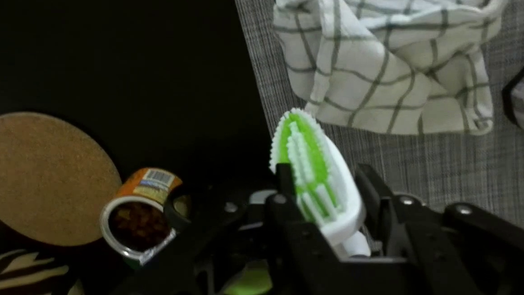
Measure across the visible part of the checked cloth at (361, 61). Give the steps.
Real span ≈ 19.0 cm
Edges: (285, 61), (484, 61)
Span in the image = 484 - 285 = 199 px
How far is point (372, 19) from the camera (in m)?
0.243
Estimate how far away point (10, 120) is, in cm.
37.0
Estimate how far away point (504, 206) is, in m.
0.391
